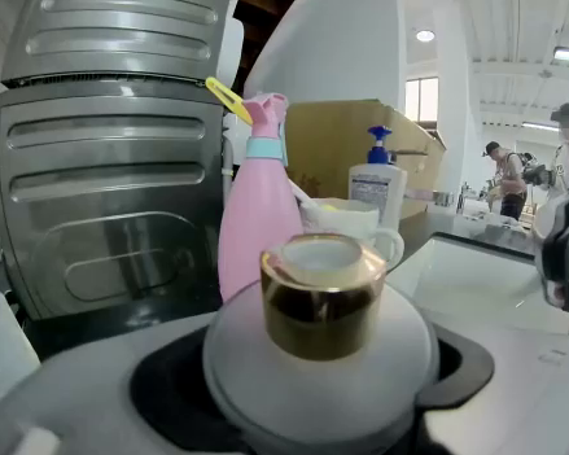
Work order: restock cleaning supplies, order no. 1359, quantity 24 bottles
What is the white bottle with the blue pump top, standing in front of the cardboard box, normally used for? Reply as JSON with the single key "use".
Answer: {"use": "dispensing liquid such as soap"}
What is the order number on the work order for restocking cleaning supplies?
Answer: Order no. 1359
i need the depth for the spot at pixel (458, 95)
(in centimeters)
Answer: 97.5cm.
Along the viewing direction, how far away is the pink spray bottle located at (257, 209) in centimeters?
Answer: 15.1cm.
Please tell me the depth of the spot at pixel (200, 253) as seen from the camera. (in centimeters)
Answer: 46.5cm.
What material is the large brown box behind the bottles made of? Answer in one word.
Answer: Cardboard
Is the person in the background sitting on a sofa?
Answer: No, they are standing.
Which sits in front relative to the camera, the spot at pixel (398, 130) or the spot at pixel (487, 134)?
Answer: The spot at pixel (398, 130).
